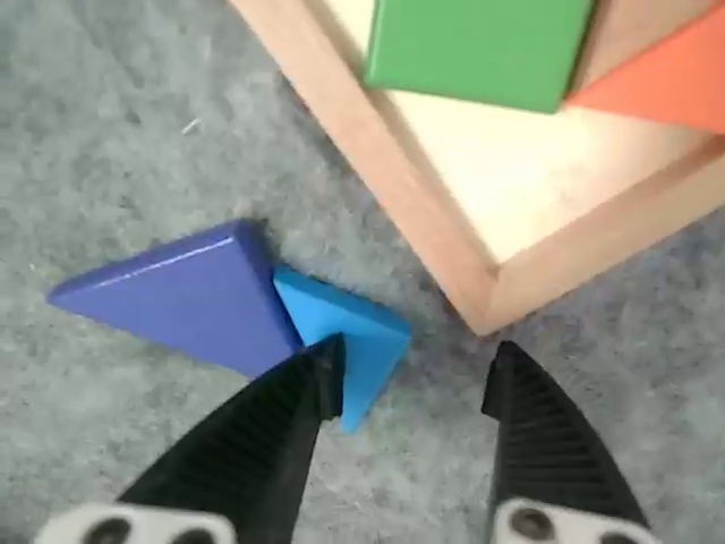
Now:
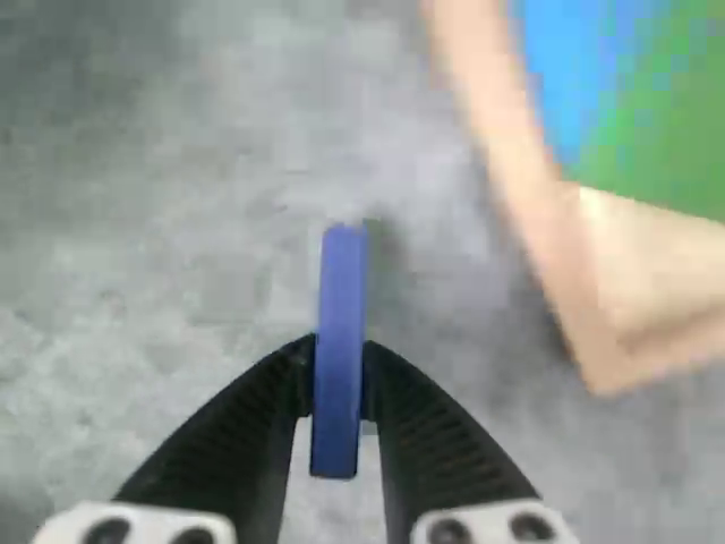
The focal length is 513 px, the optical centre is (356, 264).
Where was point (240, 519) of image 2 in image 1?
on the gripper
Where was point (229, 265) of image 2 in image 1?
[64, 226]
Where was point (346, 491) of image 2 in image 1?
hidden
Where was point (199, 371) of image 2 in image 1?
[69, 349]
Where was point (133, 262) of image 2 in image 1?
out of view
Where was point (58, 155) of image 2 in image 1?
out of view
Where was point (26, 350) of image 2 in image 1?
out of view
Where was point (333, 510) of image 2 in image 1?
hidden
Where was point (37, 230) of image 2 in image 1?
out of view
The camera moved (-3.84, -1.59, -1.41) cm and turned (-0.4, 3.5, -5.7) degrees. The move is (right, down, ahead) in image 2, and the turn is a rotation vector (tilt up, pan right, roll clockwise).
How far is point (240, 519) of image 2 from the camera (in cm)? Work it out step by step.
Same point in image 1: it moves with the camera, so can't triangulate
Depth by eye: about 7.6 cm
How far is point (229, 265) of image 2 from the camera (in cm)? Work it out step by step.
Same point in image 1: (64, 226)
Lens distortion: small
With the camera's turn undone = (64, 226) rotated by (0.4, -3.5, 5.7) degrees = (26, 189)
Shift in x = 26 - 229 = -203 px
Pixels from centre = 26 - 356 = -330 px
Depth = (focal length * move right - pixels from centre * move ahead) / shift = (513 * (-3.84) - (-330) * (-1.41)) / (-203) = (-1969.92 - 465.3) / (-203) = -2435.22 / (-203) = 12.0 cm
